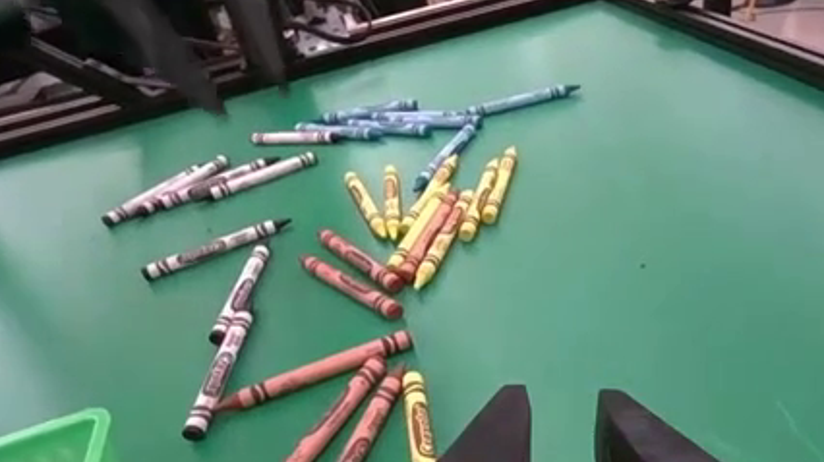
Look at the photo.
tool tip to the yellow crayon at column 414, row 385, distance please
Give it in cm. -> 17.1 centimetres
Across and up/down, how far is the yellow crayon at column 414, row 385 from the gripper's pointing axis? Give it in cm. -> left: 5.0 centimetres and down: 6.8 centimetres
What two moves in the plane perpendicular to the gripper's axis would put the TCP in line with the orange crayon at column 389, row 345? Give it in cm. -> left: 6.5 centimetres and down: 6.1 centimetres
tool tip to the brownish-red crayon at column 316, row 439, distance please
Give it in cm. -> 17.2 centimetres
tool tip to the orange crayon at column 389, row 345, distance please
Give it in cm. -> 19.8 centimetres
